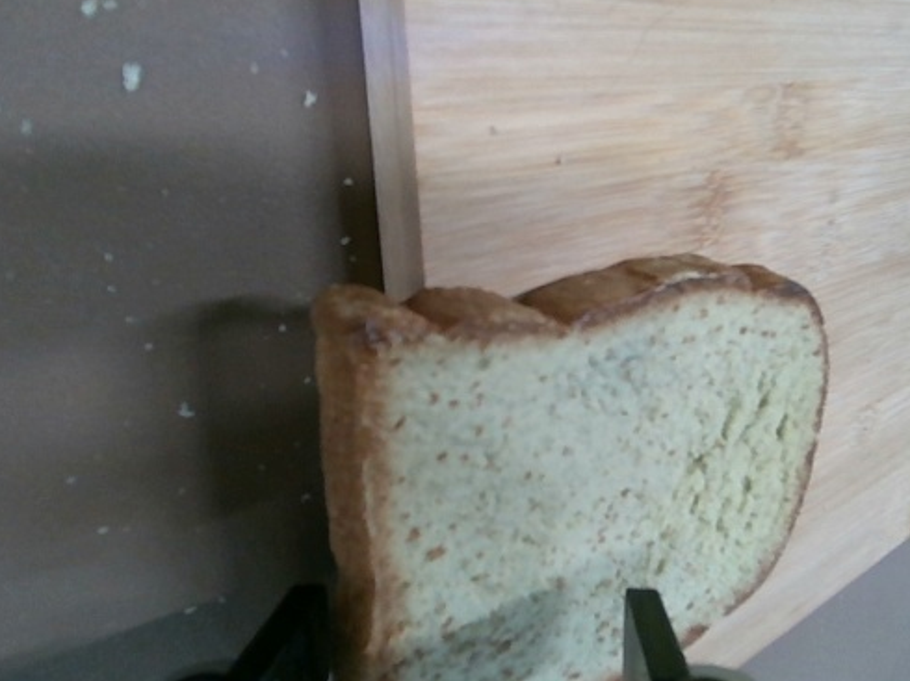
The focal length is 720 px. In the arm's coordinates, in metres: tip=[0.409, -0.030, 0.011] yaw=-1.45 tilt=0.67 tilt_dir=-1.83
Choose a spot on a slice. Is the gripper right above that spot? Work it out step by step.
Slice: pixel (578, 468)
Spot straight below the gripper: (480, 620)
Offset right in the image ≈ 0.013 m
Offset up in the image ≈ 0.042 m
Image right, in the arm's axes = (cos(yaw), sin(yaw)) = (cos(-1.45), sin(-1.45)) = (0.121, -0.993)
Image up, in the arm's axes = (-sin(yaw), cos(yaw)) = (0.993, 0.121)
Move = offset right × image right + offset up × image up = 0.013 × (0.121, -0.993) + 0.042 × (0.993, 0.121) = (0.043, -0.008) m
Target = tip + move = (0.409, -0.030) + (0.043, -0.008) = (0.452, -0.038) m
Length of the move = √(0.043² + (-0.008)²) = 0.044 m
Lined up (within 0.02 m)? 0.044 ≥ 0.02, so no
